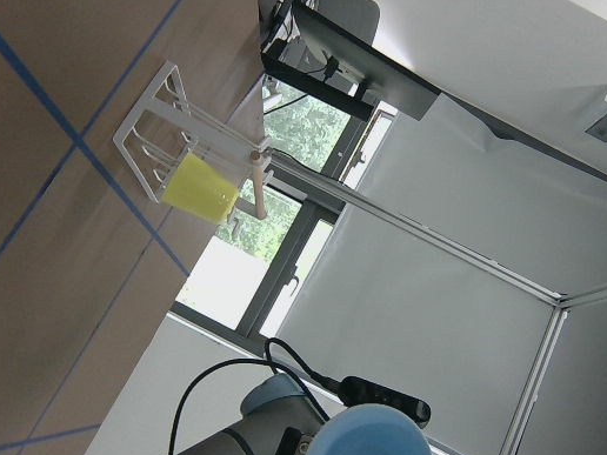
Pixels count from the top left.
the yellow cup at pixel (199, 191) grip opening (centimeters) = 8
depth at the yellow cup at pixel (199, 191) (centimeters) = 70
